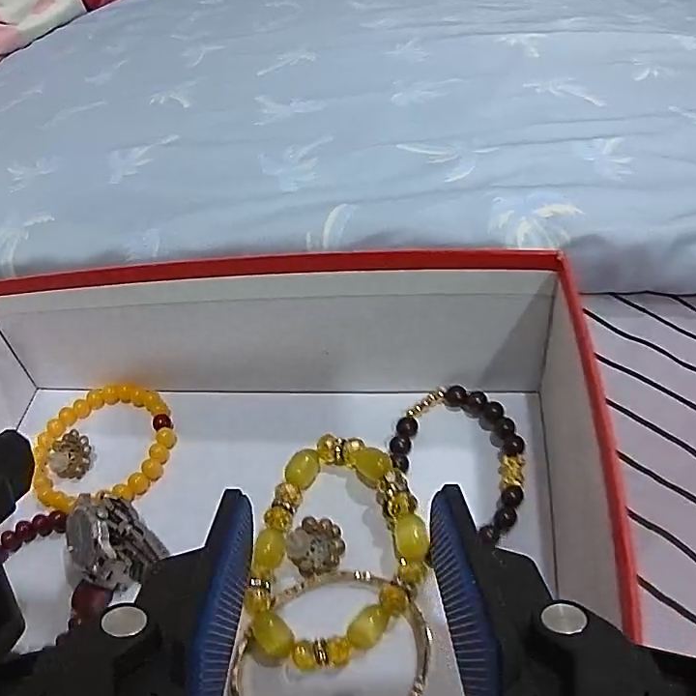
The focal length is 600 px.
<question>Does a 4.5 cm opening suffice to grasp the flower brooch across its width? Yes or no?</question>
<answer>Yes.</answer>
